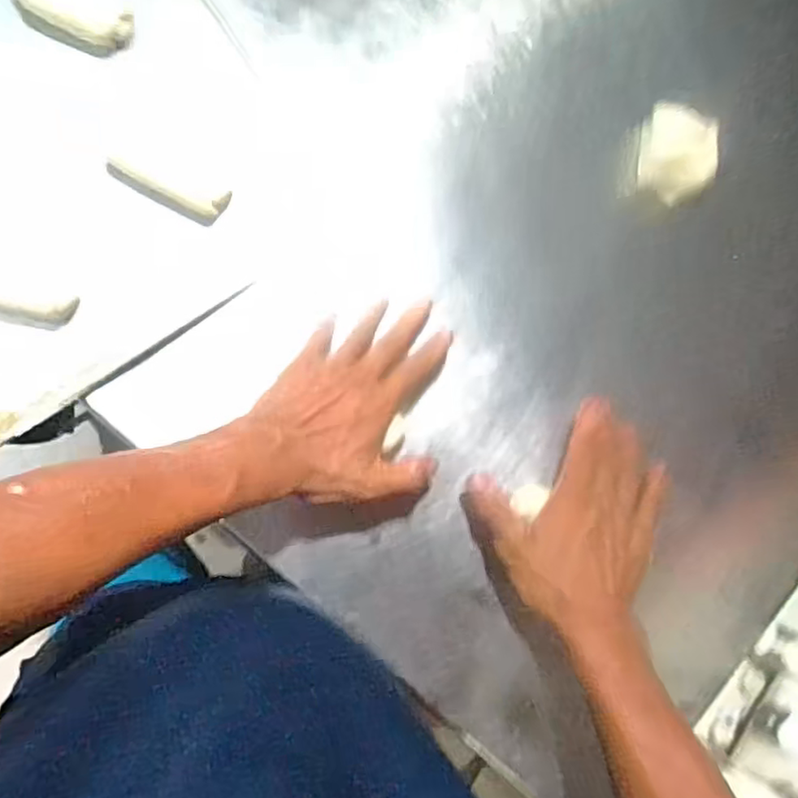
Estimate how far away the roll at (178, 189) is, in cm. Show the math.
Edge pixels: (105, 167), (229, 207)
True span ≈ 9.6 cm
Span in pixels = √((229 - 105)² + (207 - 167)²) = 130 px
Focal length ≈ 630 px
Distance from the camera = focal length · true span / span in pixels = 630 · 9.6 / 130 = 46.5 cm
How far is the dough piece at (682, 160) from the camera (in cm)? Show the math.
Edge pixels: (675, 103), (675, 205)
True span ≈ 8.4 cm
Span in pixels = 205 - 103 = 102 px
Distance from the camera = focal length · true span / span in pixels = 630 · 8.4 / 102 = 51.9 cm
